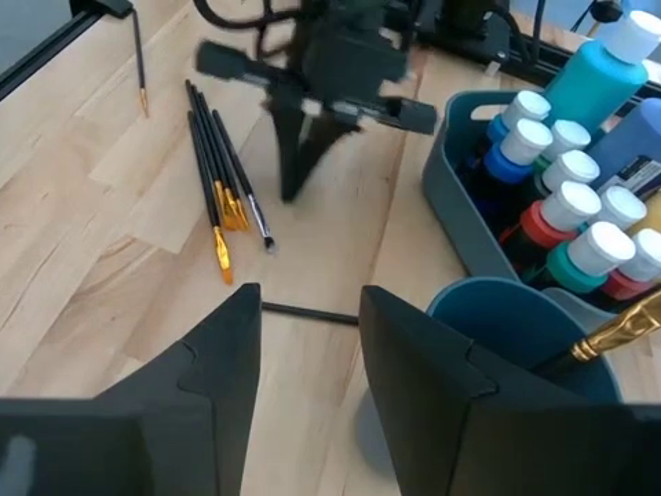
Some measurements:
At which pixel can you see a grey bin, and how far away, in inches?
<459, 207>, 13.3 inches
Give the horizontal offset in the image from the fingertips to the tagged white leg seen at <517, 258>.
not in this picture
